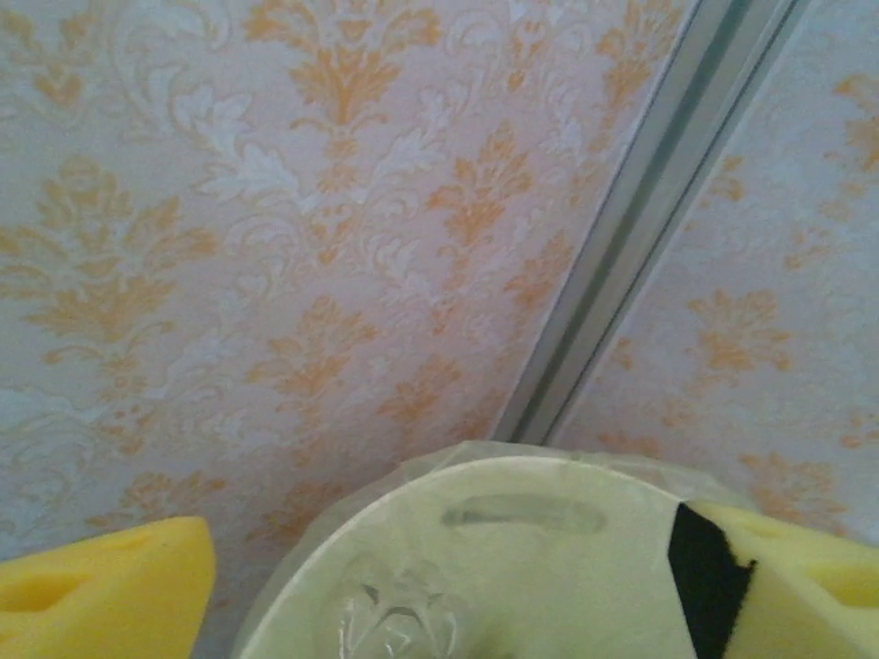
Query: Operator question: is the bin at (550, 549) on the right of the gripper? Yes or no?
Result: Yes.
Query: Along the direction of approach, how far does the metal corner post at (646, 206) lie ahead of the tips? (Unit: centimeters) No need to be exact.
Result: About 21 cm.
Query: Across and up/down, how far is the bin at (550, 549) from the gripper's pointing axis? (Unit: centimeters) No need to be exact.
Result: Right: 6 cm and down: 17 cm.
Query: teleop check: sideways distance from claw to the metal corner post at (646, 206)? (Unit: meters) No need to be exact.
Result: Right: 0.11 m.
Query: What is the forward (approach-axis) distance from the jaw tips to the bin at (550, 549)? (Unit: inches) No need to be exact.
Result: About 6 in.
